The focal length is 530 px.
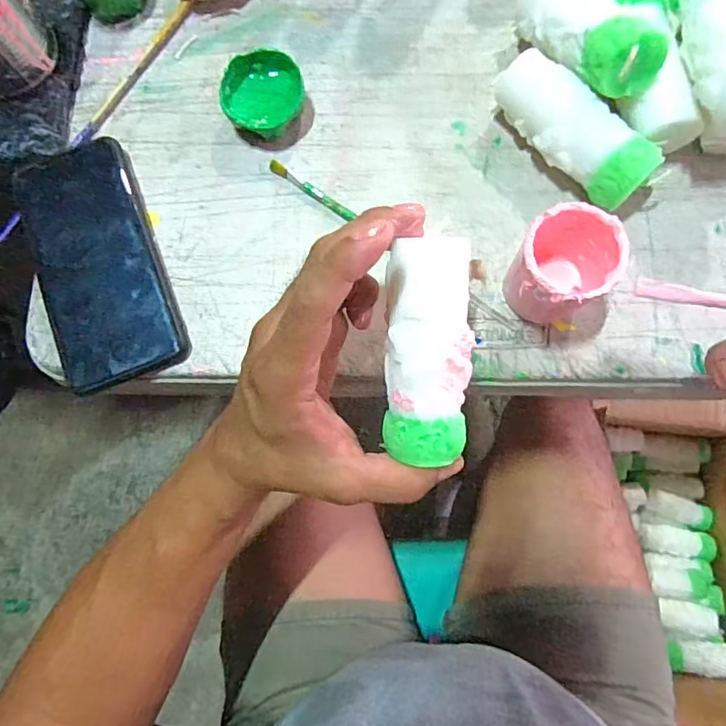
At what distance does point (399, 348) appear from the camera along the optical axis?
0.248 m

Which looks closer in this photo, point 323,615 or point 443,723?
point 443,723

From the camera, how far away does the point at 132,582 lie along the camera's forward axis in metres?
0.312

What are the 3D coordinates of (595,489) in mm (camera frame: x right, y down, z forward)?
(226, 122, 533)

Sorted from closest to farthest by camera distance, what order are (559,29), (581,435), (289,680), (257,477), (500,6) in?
1. (257,477)
2. (559,29)
3. (500,6)
4. (289,680)
5. (581,435)

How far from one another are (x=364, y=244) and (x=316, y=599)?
1.378 feet

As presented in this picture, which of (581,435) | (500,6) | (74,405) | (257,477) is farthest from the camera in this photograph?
(74,405)

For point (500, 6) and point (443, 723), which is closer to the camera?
point (443, 723)

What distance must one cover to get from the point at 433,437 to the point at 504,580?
351 mm

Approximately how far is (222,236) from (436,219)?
13.9 cm

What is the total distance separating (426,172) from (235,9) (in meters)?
0.194

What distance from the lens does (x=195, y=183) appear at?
350mm

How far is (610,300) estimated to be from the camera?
12.89 inches

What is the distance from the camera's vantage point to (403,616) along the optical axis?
54.4 centimetres

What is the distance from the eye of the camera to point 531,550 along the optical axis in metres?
0.532

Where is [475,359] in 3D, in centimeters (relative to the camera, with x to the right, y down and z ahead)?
(6.8, -0.3, 32.4)

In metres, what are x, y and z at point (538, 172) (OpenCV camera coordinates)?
(0.114, -0.126, 0.344)

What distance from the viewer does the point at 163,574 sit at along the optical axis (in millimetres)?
307

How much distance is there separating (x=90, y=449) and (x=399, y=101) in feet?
3.260

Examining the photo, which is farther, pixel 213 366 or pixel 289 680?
pixel 289 680

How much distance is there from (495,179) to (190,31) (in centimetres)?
24.8

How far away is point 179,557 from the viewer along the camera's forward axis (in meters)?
0.304

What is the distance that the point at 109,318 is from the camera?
32.3 cm
